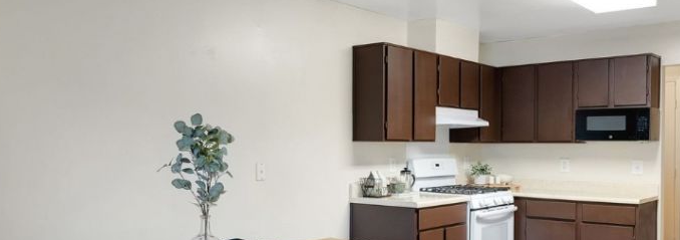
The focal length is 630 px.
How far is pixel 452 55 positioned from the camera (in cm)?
521

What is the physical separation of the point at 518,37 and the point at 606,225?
74.6 inches

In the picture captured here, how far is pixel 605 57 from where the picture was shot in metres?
5.25

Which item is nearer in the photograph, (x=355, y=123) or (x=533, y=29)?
(x=355, y=123)

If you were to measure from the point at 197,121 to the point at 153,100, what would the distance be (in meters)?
1.23

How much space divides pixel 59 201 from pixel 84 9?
0.90 m

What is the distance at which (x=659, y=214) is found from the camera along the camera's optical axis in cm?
515

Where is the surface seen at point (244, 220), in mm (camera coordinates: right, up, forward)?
(-569, -593, 3686)

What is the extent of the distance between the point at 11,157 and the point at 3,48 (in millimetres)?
463

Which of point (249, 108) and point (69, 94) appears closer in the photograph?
point (69, 94)

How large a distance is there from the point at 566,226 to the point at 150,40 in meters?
3.39

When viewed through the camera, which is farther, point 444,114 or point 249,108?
point 444,114

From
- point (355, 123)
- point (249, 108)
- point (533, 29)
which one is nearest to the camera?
point (249, 108)

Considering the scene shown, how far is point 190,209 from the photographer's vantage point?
341cm

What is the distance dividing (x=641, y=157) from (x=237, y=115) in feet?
11.3

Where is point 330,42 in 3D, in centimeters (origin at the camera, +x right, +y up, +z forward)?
(-7, 52, 436)

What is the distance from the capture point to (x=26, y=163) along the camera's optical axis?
272 centimetres

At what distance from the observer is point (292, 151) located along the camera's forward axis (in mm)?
4044

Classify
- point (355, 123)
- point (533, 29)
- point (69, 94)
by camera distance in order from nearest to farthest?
point (69, 94), point (355, 123), point (533, 29)

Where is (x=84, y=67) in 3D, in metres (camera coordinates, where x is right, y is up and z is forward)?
(-1.20, 0.24, 2.94)

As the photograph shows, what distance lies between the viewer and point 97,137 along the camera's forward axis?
299cm

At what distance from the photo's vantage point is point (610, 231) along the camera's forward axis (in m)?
4.69

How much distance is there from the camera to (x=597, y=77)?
5.18 metres
